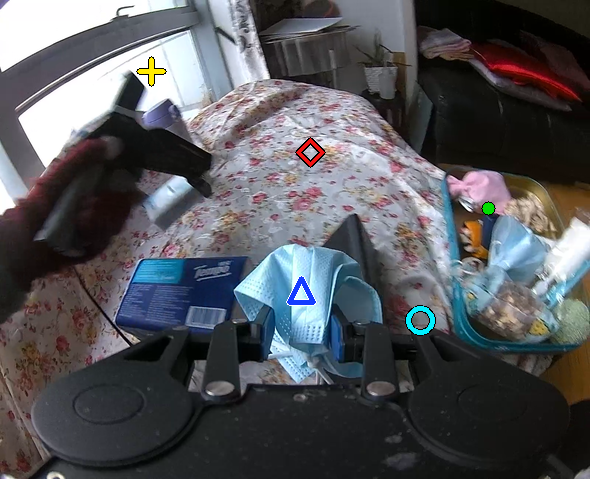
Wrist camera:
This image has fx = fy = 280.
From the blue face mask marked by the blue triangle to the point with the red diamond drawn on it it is 39 centimeters.
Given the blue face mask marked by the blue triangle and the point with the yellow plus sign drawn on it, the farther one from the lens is the point with the yellow plus sign drawn on it.
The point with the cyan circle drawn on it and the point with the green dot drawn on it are 20 centimeters apart.
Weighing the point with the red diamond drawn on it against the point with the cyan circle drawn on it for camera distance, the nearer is the point with the cyan circle drawn on it.
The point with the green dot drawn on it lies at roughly 32 centimeters from the camera.
